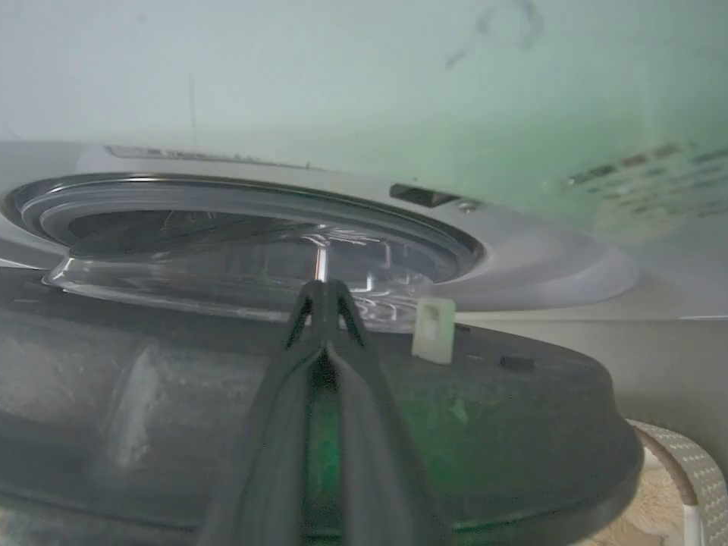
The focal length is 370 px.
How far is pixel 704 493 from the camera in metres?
0.33

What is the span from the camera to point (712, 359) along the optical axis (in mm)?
437

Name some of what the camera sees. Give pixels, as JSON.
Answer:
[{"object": "glass bowl", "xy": [196, 277]}]

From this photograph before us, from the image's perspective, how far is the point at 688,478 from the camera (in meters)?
0.32

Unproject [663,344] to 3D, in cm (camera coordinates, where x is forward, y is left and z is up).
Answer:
(47.2, -34.8, -8.4)

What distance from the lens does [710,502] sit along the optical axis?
1.100 feet

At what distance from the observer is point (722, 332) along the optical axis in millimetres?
431

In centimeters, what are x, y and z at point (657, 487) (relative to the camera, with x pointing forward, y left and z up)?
(40.8, -30.0, -22.0)

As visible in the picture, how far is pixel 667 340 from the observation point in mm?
469

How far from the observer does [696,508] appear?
0.31 m

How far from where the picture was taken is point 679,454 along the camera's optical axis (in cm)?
34.8
